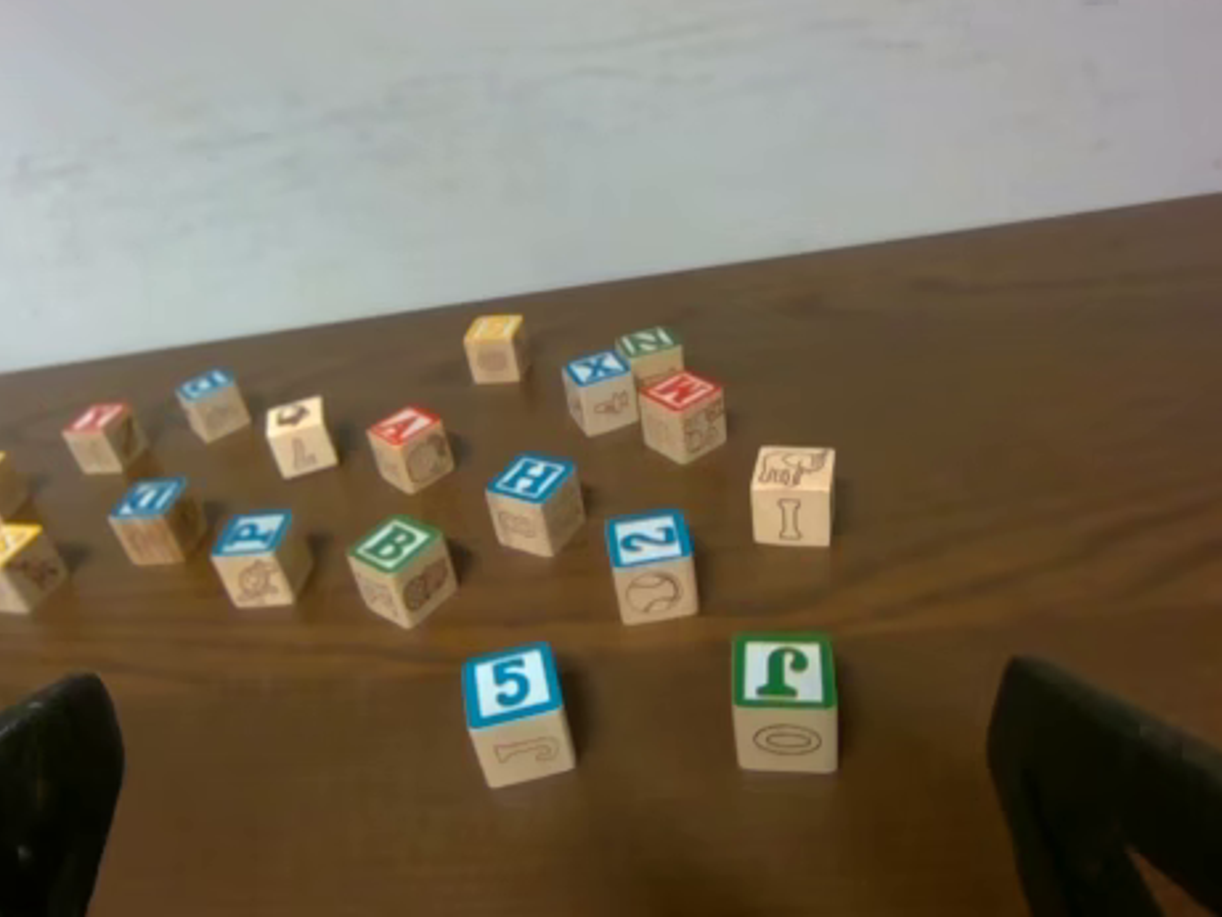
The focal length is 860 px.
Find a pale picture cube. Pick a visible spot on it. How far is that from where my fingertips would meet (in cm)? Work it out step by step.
Where the fingertips would meet: at (537, 751), depth: about 9.5 cm
Pale picture cube: at (648, 544), depth: about 32.3 cm
Ahead = object depth - fingertip depth = 32.3 - 9.5 = 22.8 cm
Right of the fingertips: about 4.1 cm
Down from the fingertips: about 0.6 cm
Total distance = sqrt(ahead^2 + right^2 + down^2) = sqrt(22.8^2 + 4.1^2 + 0.6^2) = 23.2 cm
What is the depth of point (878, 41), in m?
0.51
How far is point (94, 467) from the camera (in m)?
0.51
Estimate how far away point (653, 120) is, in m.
0.54
